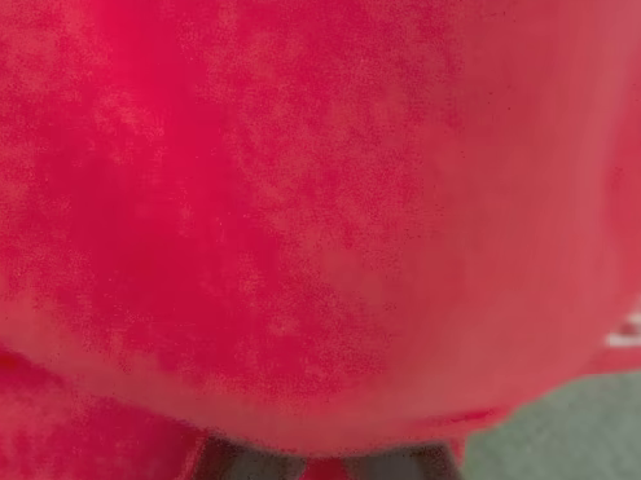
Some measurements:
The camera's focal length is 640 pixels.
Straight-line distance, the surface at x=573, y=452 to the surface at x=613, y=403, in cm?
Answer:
1.2
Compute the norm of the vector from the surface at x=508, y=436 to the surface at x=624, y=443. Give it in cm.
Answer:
2.7
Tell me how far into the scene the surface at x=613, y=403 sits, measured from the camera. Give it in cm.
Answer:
12.0
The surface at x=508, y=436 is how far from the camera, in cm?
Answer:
11.5
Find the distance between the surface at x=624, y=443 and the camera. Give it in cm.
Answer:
12.2
